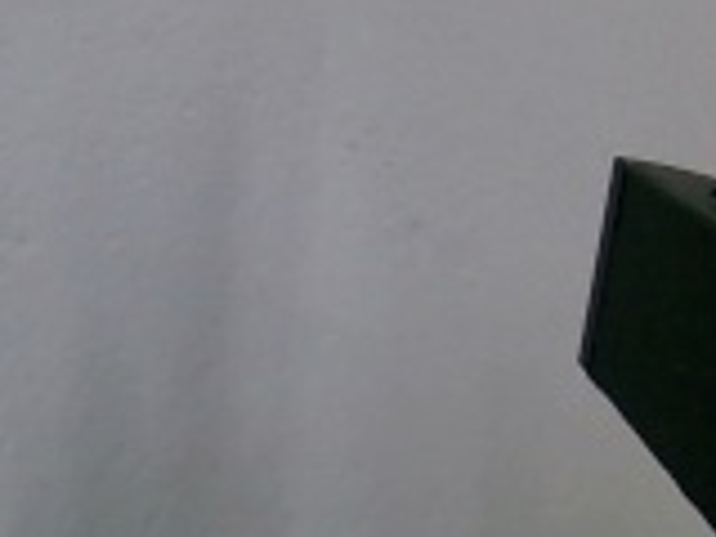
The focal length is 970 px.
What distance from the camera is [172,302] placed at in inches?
7.56

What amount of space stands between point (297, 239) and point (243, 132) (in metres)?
0.02

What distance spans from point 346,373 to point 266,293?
0.02 m

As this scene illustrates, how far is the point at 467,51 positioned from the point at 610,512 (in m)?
0.10

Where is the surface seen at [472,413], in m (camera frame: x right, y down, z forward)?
(0.022, 0.029, 0.209)

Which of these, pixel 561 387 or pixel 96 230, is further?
pixel 561 387

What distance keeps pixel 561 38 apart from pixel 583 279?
4.9 cm

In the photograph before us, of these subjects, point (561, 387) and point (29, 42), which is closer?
point (29, 42)

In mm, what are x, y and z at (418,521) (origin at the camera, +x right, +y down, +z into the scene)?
(11, 51, 209)

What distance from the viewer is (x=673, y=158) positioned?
0.702 ft

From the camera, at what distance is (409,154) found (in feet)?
0.66

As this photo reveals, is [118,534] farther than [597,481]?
No

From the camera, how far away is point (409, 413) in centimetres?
20.6

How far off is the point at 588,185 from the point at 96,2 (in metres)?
0.11

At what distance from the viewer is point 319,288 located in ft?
0.65

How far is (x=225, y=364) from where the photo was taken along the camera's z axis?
19.6 centimetres

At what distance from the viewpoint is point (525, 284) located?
0.21 meters

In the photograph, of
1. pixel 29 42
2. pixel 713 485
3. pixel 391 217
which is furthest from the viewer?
pixel 391 217

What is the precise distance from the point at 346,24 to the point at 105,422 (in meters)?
0.09

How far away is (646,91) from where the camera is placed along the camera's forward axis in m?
0.21

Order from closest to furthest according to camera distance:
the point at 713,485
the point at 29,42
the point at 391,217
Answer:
the point at 713,485, the point at 29,42, the point at 391,217

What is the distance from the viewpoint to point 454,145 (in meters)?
0.20

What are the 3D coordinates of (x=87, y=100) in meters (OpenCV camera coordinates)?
(-0.053, -0.033, 0.184)
